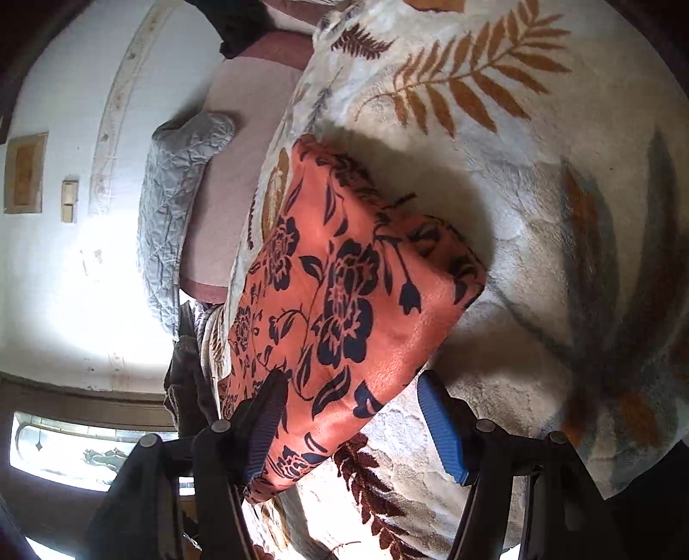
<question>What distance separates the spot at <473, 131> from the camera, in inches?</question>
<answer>Looks like 4.0 inches.</answer>
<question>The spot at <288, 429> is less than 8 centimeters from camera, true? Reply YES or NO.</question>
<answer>NO</answer>
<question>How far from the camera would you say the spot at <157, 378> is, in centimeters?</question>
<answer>The spot at <157, 378> sits about 120.0 centimeters away.</answer>
